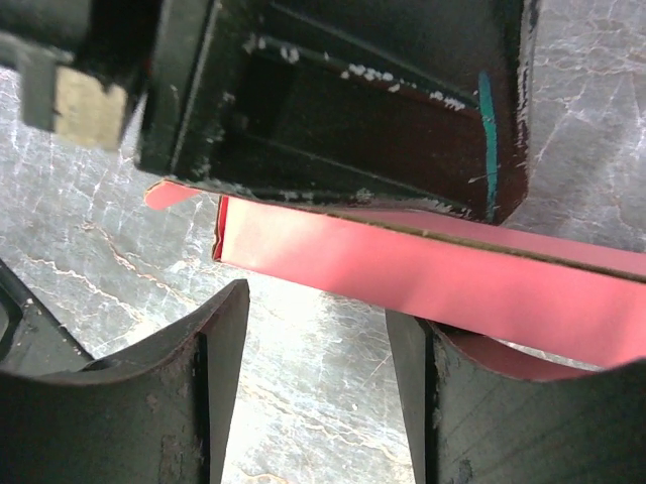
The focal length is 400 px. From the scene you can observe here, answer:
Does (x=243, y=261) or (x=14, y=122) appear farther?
(x=14, y=122)

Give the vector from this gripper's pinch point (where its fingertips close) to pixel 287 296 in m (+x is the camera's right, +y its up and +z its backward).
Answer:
(-0.015, -0.009, -0.046)

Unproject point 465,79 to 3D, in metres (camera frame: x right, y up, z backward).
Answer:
(0.025, 0.029, -0.068)

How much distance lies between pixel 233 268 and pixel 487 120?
0.513ft

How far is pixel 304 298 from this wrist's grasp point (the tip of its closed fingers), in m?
0.044

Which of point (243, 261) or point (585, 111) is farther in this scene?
point (585, 111)

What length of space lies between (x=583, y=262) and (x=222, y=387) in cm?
9.7

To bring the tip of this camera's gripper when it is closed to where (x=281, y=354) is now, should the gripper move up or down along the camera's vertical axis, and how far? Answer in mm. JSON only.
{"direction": "down", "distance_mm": 38}

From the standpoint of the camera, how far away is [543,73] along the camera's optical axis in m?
0.157

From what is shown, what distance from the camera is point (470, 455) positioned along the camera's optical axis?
0.070 meters

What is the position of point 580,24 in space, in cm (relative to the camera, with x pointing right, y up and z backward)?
(10.1, 8.5, -15.2)

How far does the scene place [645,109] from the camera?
14.5 cm

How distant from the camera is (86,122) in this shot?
0.151ft

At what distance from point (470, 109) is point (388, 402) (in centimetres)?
14.3

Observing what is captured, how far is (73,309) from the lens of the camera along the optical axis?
24.8 centimetres

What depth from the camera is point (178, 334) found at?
9.5 centimetres

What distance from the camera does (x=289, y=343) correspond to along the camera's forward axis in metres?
0.195

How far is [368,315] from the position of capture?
18.1 centimetres

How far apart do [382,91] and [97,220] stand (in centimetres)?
23.1

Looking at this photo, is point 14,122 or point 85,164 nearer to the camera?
point 85,164

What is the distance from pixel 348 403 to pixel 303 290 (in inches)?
2.24

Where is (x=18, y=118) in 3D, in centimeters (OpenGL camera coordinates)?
(-21.6, 8.9, -27.9)

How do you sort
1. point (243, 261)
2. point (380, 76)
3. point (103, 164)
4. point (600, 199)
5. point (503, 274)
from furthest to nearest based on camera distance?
point (103, 164) → point (600, 199) → point (243, 261) → point (503, 274) → point (380, 76)

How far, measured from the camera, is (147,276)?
22.7cm

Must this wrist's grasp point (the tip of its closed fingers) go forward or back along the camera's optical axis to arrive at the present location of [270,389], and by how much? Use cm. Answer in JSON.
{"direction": "forward", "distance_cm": 4.9}

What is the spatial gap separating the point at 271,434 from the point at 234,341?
0.320 feet

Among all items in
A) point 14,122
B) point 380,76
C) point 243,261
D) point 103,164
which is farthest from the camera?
point 14,122
